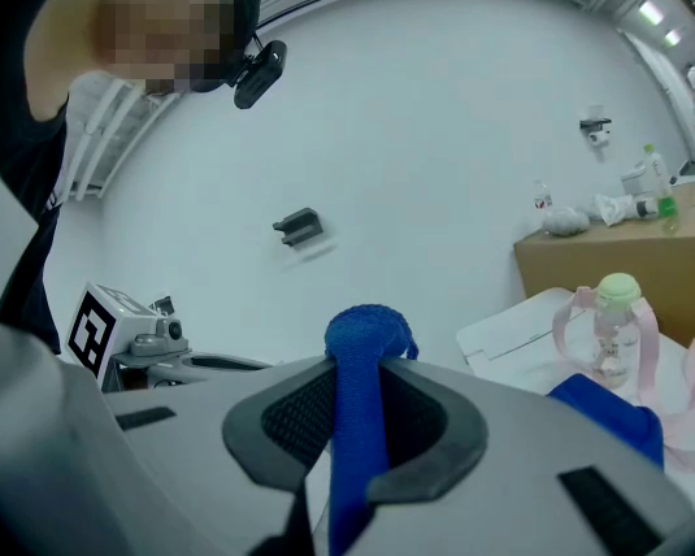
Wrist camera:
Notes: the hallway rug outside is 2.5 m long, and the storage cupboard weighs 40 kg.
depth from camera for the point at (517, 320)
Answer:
~458 millimetres
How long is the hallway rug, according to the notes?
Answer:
The notes say the hallway rug is 2.5 m long.
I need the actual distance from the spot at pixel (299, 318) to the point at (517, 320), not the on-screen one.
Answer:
~845 millimetres
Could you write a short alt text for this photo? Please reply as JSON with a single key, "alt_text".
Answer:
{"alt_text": "Wide-angle view from a gripper holding blue fabric in a white-walled room, with bottles off to the right and a person at the upper left."}
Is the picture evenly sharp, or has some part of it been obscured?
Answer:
Mostly clear, but the face is pixelated.
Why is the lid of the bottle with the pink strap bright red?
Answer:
It isn't red; the lid is pale green.
